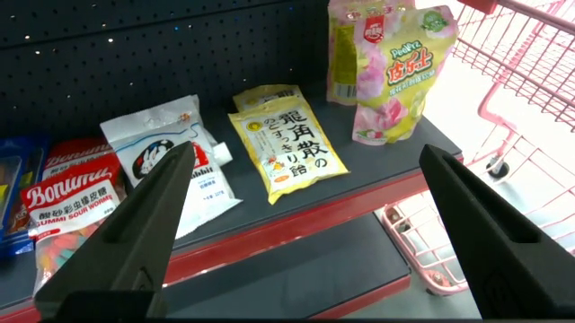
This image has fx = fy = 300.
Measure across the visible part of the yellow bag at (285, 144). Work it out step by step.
Real span ≈ 12.7 cm
Endpoints: (252, 160), (321, 128)
Span in the image = √((321 - 252)² + (160 - 128)²) = 76 px
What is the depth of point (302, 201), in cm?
42.2
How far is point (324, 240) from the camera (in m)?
0.795
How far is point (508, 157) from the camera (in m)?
0.978
